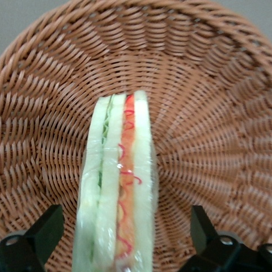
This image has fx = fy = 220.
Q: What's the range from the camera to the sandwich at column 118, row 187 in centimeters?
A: Approximately 14.9 centimetres
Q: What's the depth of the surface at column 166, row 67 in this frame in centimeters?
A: Approximately 21.8 centimetres
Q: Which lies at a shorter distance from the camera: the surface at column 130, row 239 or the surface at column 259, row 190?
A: The surface at column 130, row 239
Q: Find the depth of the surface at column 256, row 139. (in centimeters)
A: Approximately 21.2 centimetres
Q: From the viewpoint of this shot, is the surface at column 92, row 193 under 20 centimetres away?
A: Yes
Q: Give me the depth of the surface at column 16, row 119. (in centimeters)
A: Approximately 21.2 centimetres
